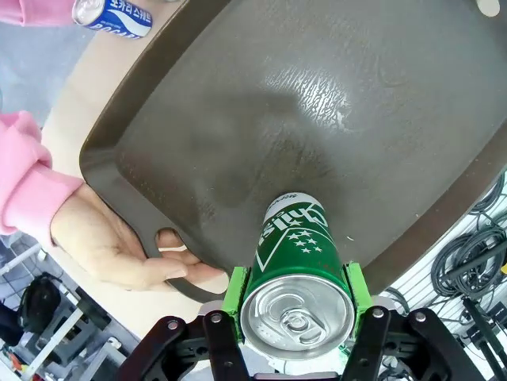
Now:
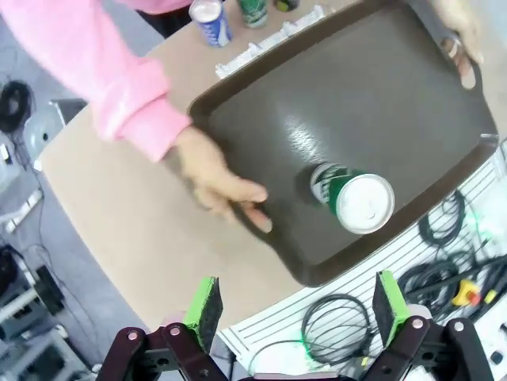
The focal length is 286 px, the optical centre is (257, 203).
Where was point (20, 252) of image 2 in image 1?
[57, 276]
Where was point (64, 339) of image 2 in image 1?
[118, 349]
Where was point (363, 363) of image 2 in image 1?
hidden
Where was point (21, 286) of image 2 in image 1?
[67, 308]
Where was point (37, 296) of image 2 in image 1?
[83, 314]
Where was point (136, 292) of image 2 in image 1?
[140, 322]
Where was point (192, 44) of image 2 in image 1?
[112, 46]
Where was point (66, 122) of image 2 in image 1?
hidden
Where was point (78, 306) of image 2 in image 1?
hidden
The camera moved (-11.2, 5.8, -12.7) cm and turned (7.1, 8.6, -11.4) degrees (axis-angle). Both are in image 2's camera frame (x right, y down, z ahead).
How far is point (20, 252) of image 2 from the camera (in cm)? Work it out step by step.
In image 1: (57, 276)
Lens distortion: too large to triangulate
Estimated depth ≈ 156.2 cm
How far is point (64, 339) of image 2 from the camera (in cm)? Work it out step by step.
In image 1: (118, 349)
Lens distortion: too large to triangulate
Estimated depth ≈ 169.6 cm
